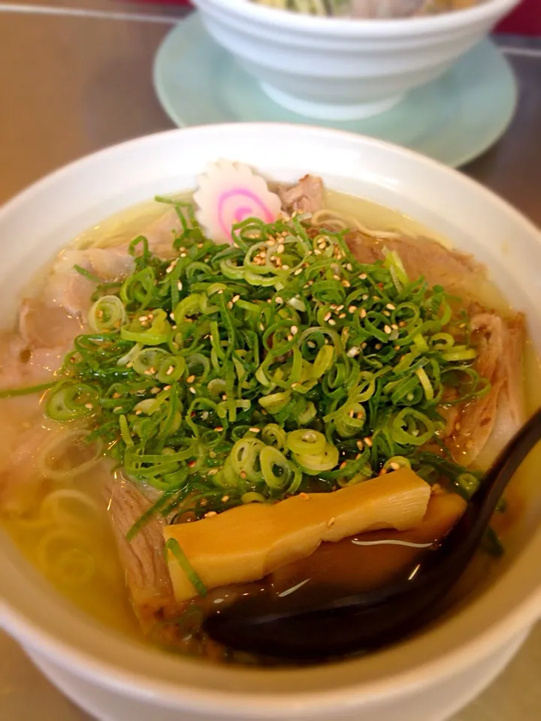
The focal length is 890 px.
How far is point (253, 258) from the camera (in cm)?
32.3
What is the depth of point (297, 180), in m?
0.373
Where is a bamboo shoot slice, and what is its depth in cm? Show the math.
Pixel: (290, 529)
Edges: (168, 565), (430, 488)
Size in the image = sqrt((430 - 168)^2 + (565 - 488)^2) = 273 px
True size ≈ 8.0 cm
Distance = focal length * true size / size in the image = 890 * 8.0 / 273 = 26.1 cm
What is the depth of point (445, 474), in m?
0.291
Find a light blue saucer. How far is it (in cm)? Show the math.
Pixel: (409, 125)
Edges: (154, 76), (512, 116)
Size in the image = sqrt((512 - 154)^2 + (116 - 76)^2) = 360 px
True size ≈ 17.3 cm
Distance = focal length * true size / size in the image = 890 * 17.3 / 360 = 42.8 cm
